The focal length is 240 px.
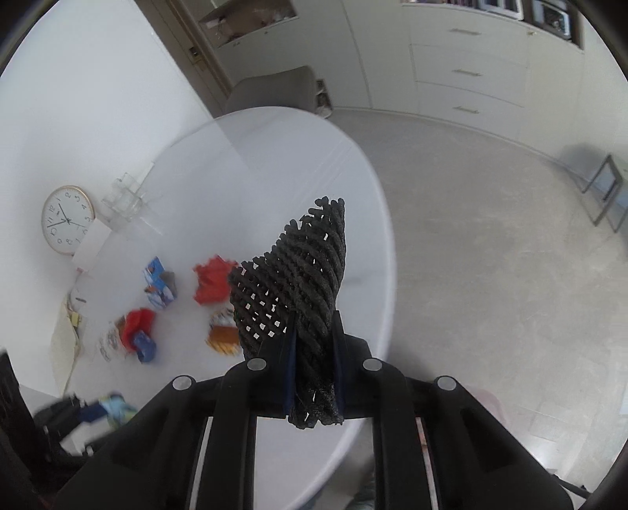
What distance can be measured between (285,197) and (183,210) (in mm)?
267

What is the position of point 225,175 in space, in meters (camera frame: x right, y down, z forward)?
(-0.197, -0.186, 0.497)

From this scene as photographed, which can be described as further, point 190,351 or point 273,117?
point 273,117

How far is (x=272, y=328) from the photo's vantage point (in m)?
0.143

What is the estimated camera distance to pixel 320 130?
465 millimetres

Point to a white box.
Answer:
(92, 243)

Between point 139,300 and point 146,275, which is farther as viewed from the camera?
point 139,300

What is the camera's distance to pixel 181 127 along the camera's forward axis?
82.1 cm

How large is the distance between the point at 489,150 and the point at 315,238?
5.792 feet

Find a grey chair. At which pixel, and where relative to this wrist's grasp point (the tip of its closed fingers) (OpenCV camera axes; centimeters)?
[275, 92], offset (-11.7, -54.2, 47.8)

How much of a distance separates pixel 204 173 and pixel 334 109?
74.09 inches

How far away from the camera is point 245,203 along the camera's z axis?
1.379 feet

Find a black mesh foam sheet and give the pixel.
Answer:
(298, 283)

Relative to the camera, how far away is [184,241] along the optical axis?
43.1 centimetres

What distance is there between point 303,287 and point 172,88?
109.8 cm

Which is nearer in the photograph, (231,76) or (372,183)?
(372,183)

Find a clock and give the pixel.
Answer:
(67, 220)

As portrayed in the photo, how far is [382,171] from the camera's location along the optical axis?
1382mm

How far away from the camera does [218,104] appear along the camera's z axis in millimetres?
2400

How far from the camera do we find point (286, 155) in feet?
1.488

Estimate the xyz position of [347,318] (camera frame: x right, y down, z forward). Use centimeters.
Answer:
(3.9, 6.7, 26.5)
